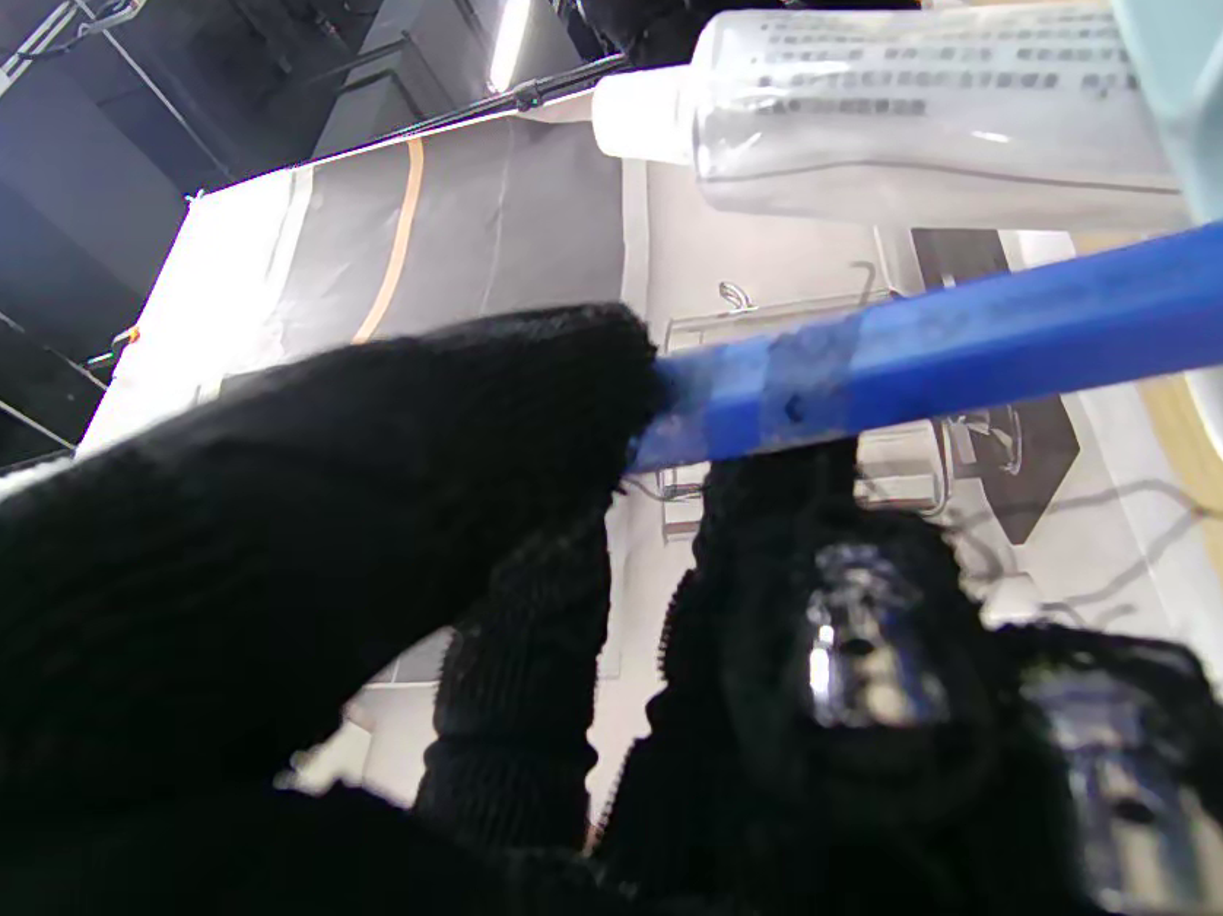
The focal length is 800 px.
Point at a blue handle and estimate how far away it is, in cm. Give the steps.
Location: (1038, 318)
Endpoints: (1030, 269), (1053, 394)
Size in pixels = sqrt((1053 - 1030)^2 + (394 - 269)^2) = 127 px
Real size: about 1.4 cm
Depth = focal length * real size / size in pixels = 800 * 1.4 / 127 = 8.8 cm
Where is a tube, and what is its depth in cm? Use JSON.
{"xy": [924, 113], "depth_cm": 12.5}
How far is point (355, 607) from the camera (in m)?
0.061
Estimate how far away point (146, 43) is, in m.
3.580
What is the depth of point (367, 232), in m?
0.926
